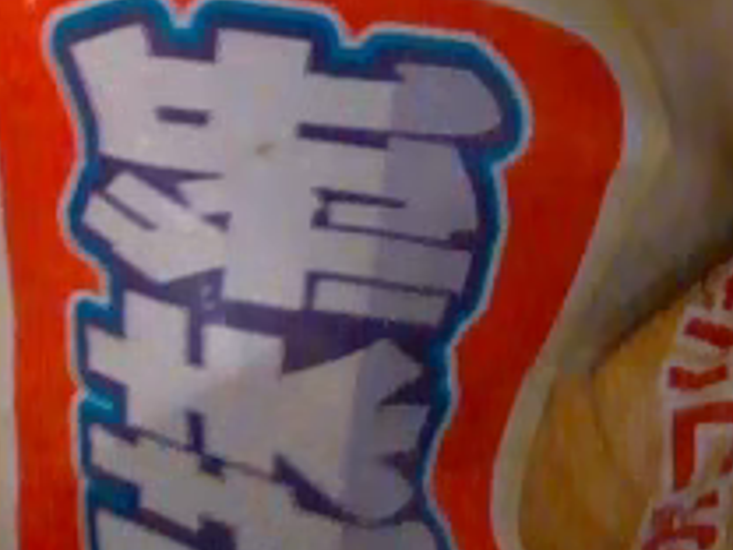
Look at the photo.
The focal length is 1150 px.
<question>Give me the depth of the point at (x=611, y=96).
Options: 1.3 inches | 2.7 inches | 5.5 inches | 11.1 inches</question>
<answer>2.7 inches</answer>
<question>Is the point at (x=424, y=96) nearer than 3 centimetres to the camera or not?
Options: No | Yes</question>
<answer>No</answer>
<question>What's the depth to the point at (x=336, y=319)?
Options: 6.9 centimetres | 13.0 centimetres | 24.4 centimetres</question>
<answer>6.9 centimetres</answer>
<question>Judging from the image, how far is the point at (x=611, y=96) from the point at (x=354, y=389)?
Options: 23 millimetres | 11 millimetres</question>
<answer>23 millimetres</answer>
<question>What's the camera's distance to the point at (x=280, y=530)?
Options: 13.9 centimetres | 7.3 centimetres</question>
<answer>7.3 centimetres</answer>
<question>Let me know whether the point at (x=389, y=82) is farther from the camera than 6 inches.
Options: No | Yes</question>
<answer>No</answer>
